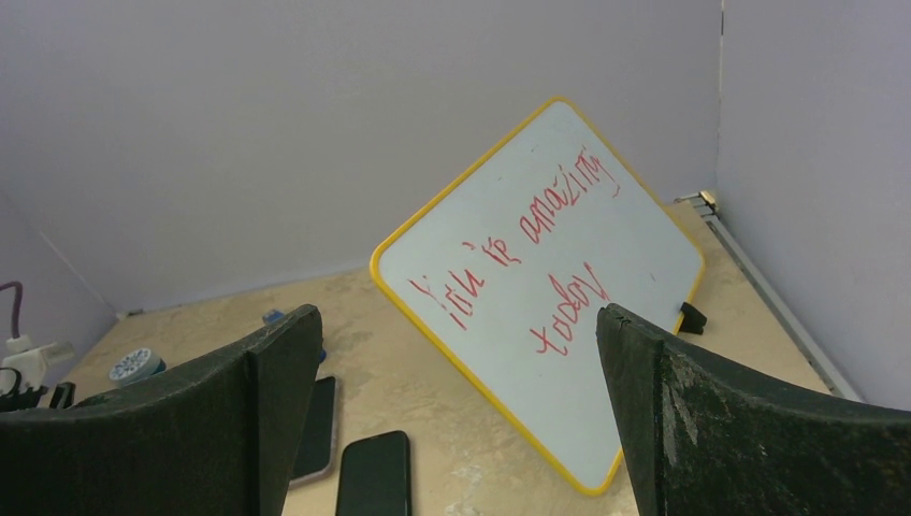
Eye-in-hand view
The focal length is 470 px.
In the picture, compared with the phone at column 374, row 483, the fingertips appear higher.
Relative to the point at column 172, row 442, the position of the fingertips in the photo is higher.
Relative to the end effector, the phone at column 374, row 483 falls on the left.
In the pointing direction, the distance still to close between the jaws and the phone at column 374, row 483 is 3.9 cm.
